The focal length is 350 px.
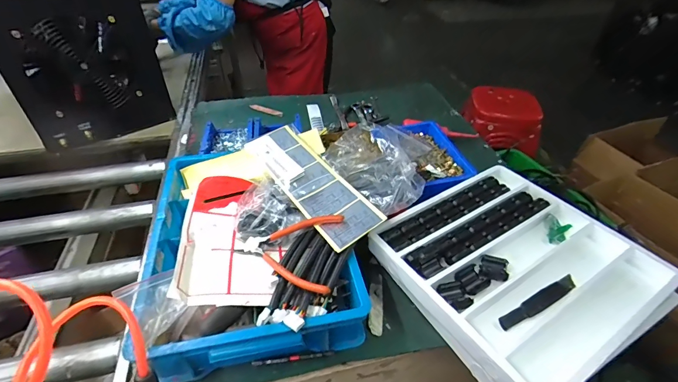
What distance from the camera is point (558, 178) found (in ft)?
4.427

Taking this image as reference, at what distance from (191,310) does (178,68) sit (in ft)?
3.305

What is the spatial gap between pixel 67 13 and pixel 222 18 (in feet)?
1.462

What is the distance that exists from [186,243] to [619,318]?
63.3cm

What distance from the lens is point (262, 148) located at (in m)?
0.596

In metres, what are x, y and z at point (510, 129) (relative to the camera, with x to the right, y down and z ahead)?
(0.745, -0.265, 1.536)

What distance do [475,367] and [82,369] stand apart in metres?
0.516

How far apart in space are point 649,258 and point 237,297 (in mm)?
553

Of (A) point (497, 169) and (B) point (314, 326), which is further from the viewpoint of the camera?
(A) point (497, 169)

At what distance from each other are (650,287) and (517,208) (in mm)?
199

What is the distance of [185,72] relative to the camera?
116.2cm

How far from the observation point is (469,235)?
520 mm

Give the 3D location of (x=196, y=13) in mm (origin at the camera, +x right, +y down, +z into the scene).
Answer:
(-430, -535, 1070)

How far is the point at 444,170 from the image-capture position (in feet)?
2.156

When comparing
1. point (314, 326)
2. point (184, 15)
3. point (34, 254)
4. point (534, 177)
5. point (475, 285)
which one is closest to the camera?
point (314, 326)

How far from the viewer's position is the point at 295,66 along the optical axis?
133.7 cm

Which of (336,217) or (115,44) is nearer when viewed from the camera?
(336,217)

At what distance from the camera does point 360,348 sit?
1.513 feet

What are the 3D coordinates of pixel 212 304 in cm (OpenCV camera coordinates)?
(-14.7, 13.2, 41.2)

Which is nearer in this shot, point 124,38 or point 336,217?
point 336,217

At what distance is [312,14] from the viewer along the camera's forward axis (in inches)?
50.05

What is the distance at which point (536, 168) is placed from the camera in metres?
1.431

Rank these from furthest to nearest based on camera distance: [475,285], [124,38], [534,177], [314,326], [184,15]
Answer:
[534,177]
[184,15]
[124,38]
[475,285]
[314,326]
